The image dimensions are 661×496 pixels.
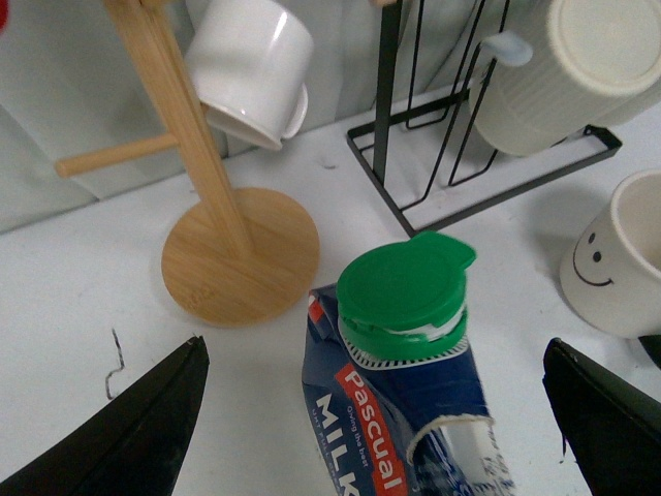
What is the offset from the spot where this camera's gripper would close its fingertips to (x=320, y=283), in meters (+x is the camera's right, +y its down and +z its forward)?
(-0.017, 0.002, 0.222)

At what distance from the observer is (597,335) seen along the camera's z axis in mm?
299

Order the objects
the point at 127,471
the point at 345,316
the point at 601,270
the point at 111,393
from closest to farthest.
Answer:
the point at 127,471 → the point at 345,316 → the point at 601,270 → the point at 111,393

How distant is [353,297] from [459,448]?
38 millimetres

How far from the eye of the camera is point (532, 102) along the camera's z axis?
0.25 metres

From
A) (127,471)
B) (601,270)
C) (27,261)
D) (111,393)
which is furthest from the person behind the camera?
(27,261)

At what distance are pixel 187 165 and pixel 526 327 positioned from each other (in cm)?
25.7

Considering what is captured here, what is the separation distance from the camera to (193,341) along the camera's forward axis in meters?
0.09

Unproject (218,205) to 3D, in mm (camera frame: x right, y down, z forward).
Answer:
(-71, -31, 259)

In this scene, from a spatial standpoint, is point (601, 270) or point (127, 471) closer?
point (127, 471)

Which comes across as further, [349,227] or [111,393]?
[349,227]

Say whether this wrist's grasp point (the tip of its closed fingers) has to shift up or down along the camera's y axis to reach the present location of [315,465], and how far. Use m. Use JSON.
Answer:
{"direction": "down", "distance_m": 0.113}

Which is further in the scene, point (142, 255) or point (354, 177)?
point (354, 177)

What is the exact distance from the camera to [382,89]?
0.926 ft

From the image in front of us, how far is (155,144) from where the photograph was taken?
201 millimetres

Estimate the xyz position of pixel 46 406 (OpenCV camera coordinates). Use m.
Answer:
(-0.197, 0.106, 0.283)

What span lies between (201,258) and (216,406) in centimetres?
11.1

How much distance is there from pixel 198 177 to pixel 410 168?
20.9 cm

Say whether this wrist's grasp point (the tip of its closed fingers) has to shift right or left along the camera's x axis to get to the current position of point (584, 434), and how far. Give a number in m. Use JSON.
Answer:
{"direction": "right", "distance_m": 0.043}

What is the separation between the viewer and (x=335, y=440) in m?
0.15

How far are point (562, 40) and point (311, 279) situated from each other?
0.703 feet

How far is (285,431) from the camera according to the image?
0.888 ft

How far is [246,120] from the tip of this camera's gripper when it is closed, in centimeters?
16.0

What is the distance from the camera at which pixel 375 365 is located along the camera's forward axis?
91mm

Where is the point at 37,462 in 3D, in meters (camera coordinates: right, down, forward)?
(-0.044, 0.031, 0.062)

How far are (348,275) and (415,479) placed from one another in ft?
0.15

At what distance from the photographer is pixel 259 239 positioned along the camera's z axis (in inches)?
12.99
